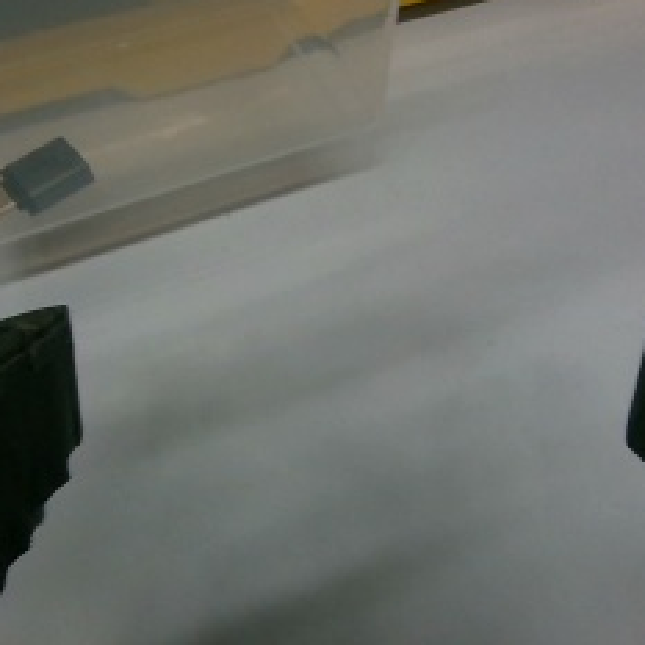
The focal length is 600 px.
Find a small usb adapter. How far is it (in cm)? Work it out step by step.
Location: (48, 175)
Edges: (20, 157), (46, 209)
Apparent span = √((46 − 20)² + (209 − 157)²) = 58 px
Physical span ≈ 1.3 cm
Depth = focal length × physical span ÷ apparent span = 600 × 1.3 ÷ 58 = 13.4 cm
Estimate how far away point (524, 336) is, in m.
0.15
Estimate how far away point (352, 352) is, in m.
0.15
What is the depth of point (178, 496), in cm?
13.3
